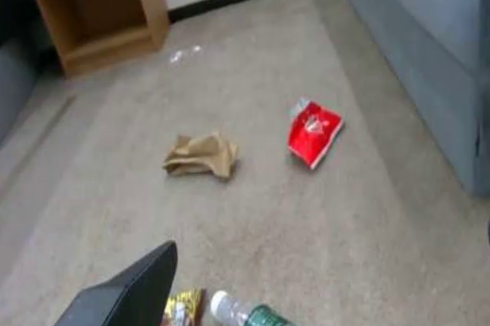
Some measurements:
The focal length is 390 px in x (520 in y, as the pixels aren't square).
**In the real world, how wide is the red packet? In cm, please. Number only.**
9.1

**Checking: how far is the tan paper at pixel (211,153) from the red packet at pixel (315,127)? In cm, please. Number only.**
23.1

